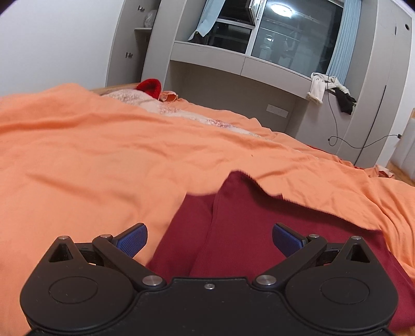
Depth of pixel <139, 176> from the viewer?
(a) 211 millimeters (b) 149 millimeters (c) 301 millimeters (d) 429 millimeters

(c) 301 millimeters

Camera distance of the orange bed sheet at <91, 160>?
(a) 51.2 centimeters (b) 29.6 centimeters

(b) 29.6 centimeters

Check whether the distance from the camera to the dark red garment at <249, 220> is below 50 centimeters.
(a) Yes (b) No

(a) Yes

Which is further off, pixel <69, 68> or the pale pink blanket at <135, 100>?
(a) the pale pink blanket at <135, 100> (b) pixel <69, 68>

(b) pixel <69, 68>

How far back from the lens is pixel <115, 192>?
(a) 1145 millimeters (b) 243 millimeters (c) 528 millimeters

(b) 243 millimeters

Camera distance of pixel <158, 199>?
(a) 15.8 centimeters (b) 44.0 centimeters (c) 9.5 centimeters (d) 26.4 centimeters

(d) 26.4 centimeters

